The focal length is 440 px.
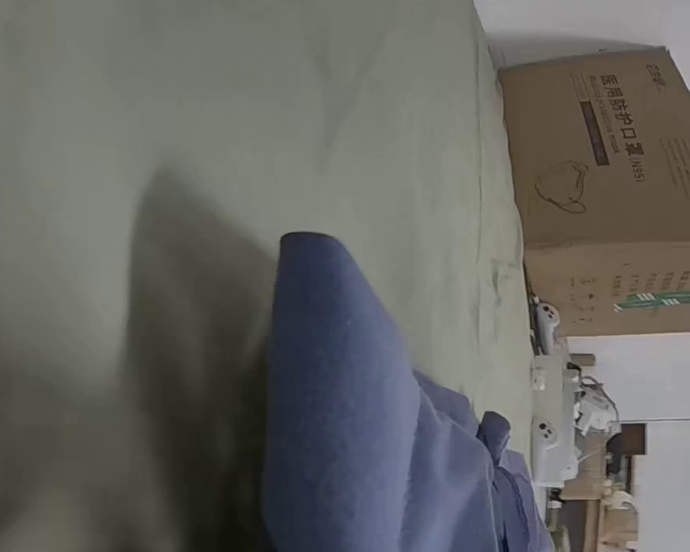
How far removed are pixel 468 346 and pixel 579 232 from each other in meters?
0.644

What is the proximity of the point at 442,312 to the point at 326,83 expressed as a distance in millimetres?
159

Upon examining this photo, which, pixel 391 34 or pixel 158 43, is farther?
pixel 391 34

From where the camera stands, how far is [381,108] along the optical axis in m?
0.226

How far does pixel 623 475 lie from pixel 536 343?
230.8cm

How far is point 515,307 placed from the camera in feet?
2.038

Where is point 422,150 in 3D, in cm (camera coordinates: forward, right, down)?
(28.0, 4.9, -8.3)

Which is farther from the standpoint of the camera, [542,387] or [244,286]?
[542,387]

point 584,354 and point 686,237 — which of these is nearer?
point 686,237

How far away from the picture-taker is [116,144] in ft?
0.271

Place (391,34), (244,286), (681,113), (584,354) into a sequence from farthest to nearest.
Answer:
1. (584,354)
2. (681,113)
3. (391,34)
4. (244,286)

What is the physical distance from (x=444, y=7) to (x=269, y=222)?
1.641 feet

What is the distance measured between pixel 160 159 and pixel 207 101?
2.6 centimetres

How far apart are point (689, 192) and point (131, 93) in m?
1.010

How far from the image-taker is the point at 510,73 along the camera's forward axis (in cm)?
110.4

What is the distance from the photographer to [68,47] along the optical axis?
0.237ft

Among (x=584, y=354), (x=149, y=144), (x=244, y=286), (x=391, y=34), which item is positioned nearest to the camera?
(x=149, y=144)

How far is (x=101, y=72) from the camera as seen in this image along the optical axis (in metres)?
0.080

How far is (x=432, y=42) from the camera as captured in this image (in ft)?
1.226

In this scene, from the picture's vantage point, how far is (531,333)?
84.1 centimetres

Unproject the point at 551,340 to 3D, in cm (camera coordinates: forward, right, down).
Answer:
(99.8, 50.6, 13.9)

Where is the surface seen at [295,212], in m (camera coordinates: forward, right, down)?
(0.142, -0.016, -0.021)

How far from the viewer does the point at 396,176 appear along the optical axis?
0.229 m
